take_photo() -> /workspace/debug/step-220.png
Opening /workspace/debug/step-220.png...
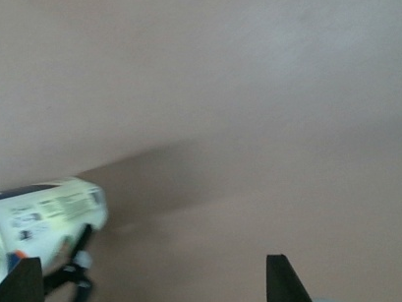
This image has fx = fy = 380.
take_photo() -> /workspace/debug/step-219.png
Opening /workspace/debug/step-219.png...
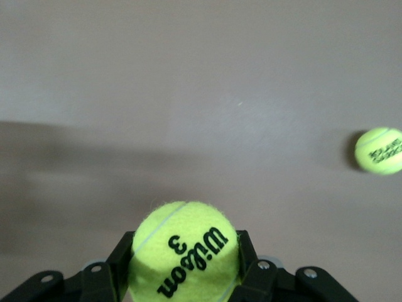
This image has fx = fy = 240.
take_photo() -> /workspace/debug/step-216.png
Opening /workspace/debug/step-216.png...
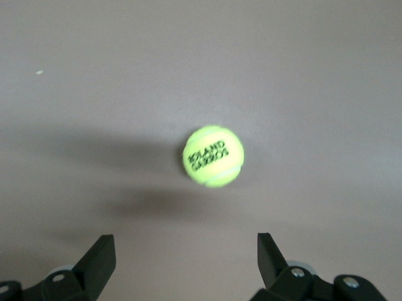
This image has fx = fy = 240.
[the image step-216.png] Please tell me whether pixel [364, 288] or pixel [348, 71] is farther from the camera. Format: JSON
{"answer": "pixel [348, 71]"}
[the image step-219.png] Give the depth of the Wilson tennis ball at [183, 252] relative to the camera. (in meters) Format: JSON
{"answer_m": 0.121}
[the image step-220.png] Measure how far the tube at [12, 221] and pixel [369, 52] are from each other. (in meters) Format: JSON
{"answer_m": 0.403}
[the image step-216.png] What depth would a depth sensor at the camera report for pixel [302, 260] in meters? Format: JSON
{"answer_m": 0.329}
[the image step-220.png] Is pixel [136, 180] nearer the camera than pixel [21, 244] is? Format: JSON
{"answer": false}
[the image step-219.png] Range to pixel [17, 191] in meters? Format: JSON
{"answer_m": 0.395}
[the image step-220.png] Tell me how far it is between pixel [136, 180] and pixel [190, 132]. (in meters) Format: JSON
{"answer_m": 0.084}
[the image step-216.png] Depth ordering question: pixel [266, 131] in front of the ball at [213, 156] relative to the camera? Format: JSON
{"answer": false}
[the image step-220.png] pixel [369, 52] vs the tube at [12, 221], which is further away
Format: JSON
{"answer": "pixel [369, 52]"}
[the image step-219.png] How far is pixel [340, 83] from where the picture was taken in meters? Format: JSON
{"answer_m": 0.386}
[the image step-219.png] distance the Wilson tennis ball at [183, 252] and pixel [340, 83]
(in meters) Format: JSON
{"answer_m": 0.385}
